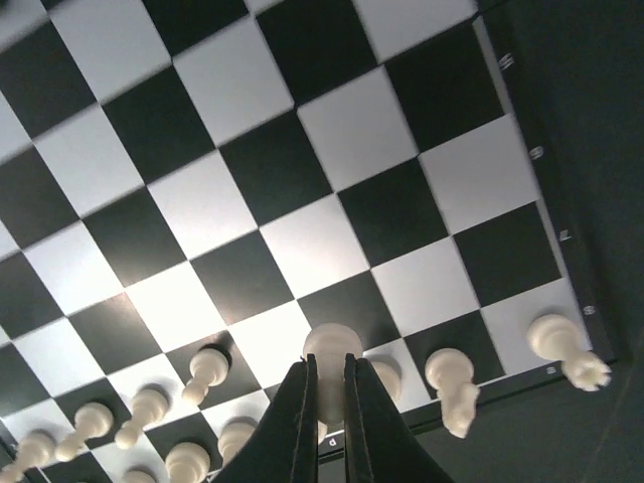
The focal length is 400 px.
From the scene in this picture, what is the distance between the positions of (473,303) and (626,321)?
7.1cm

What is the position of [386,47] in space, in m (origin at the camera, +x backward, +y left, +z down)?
(-0.127, -0.022, -0.063)

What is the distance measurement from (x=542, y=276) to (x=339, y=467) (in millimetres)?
132

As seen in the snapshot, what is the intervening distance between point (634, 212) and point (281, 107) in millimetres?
140

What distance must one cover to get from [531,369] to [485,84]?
0.361 feet

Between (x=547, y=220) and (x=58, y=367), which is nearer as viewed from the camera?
(x=547, y=220)

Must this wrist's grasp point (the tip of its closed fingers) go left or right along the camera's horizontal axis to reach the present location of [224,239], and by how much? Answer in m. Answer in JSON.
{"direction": "left", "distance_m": 0.038}

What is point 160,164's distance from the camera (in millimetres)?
144

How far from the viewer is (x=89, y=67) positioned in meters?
0.14

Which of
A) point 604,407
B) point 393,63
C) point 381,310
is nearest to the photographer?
point 393,63

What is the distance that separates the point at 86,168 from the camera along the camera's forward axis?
0.482 feet

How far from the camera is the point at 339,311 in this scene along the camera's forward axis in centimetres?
15.4

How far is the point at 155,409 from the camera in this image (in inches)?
6.59

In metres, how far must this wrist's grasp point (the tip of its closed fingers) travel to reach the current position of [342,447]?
0.10

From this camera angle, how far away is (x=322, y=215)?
14.4 centimetres

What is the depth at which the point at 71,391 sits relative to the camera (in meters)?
0.18

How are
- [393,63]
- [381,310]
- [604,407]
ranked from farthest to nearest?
[604,407] → [381,310] → [393,63]

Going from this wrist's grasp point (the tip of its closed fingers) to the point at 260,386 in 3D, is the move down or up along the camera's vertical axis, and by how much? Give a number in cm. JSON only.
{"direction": "down", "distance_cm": 2.8}

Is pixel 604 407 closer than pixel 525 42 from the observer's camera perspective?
No

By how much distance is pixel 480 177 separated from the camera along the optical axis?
136mm

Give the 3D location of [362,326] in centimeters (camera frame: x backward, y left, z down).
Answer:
(-15.5, -1.8, 3.3)

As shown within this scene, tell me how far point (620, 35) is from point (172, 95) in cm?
15.6

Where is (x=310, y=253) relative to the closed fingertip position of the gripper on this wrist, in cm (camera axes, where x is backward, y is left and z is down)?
(-5.3, 0.6, -2.9)

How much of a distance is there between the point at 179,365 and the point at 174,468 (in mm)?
47

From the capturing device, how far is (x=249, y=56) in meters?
0.13

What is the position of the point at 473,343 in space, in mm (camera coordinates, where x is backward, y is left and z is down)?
(-153, -61, 39)
